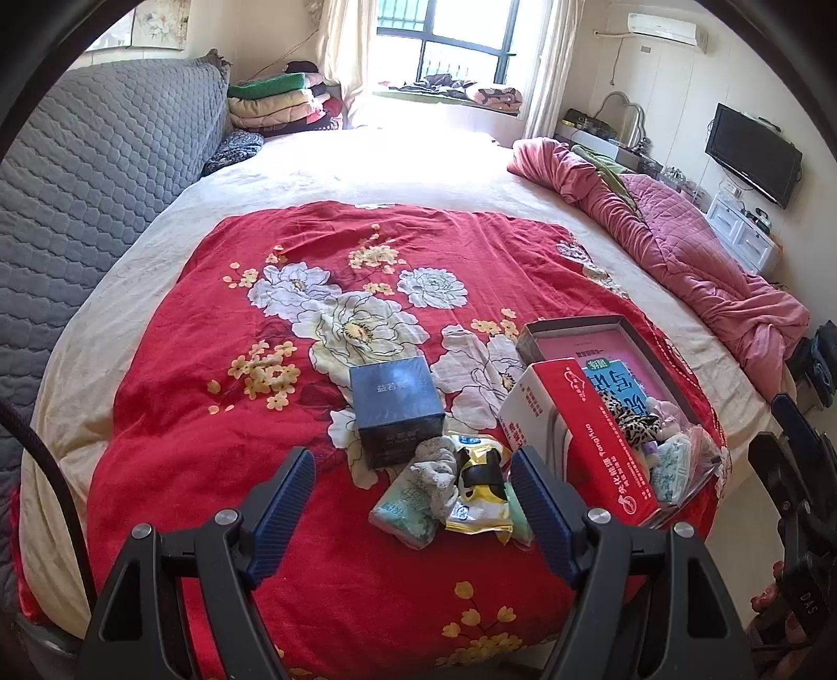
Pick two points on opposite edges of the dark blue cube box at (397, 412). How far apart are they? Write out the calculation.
Actual size ≈ 7.4 cm
Edges: (355, 420), (443, 405)
Size in pixels = √((443 - 355)² + (420 - 405)²) = 89 px
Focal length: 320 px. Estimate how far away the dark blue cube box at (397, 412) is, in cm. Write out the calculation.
Distance = focal length × actual size / size in pixels = 320 × 7.4 / 89 = 26.6 cm
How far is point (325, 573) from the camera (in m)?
0.22
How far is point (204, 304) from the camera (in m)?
0.39
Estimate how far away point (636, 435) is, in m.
0.27
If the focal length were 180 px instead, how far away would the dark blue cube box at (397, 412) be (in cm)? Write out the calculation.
Distance = focal length × actual size / size in pixels = 180 × 7.4 / 89 = 15.0 cm
